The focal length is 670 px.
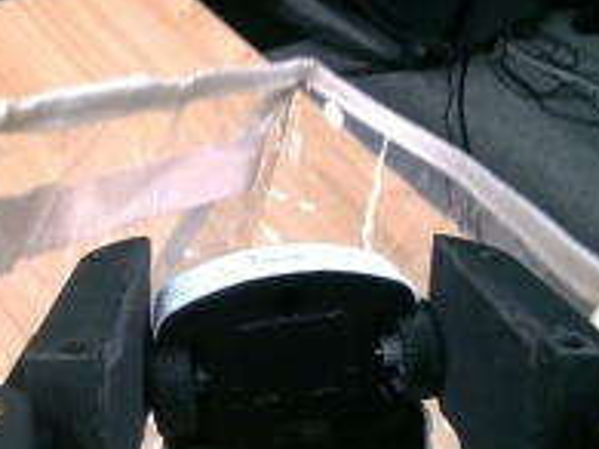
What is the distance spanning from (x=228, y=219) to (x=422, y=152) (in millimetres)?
93

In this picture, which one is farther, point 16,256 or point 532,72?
point 532,72

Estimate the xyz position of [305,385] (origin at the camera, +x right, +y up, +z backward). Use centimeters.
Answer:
(0.1, -2.3, -9.4)

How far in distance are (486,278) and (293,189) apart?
352 mm

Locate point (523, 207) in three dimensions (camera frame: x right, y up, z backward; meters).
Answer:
(0.072, 0.005, -0.226)

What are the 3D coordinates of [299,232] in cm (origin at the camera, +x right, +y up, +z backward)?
(-0.1, -0.5, -41.4)

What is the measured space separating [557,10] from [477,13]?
521 millimetres

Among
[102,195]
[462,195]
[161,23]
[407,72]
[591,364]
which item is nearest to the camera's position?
[591,364]

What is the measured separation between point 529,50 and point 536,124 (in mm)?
315

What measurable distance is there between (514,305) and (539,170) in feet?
5.123

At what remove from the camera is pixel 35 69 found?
461 millimetres

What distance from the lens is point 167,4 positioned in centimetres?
54.9

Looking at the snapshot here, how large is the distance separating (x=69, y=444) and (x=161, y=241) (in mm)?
252

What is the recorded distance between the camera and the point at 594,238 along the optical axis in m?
1.446

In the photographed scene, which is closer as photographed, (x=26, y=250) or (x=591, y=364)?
(x=591, y=364)

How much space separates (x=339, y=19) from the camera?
1.685 m

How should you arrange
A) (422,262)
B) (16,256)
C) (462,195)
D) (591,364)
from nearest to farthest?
(591,364)
(16,256)
(462,195)
(422,262)

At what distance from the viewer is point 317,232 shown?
0.418m

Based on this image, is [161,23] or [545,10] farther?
[545,10]

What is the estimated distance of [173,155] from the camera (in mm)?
270

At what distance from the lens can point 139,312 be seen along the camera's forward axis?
0.090 metres

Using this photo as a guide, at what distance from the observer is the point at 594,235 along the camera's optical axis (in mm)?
1450

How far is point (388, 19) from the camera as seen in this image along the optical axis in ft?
5.397
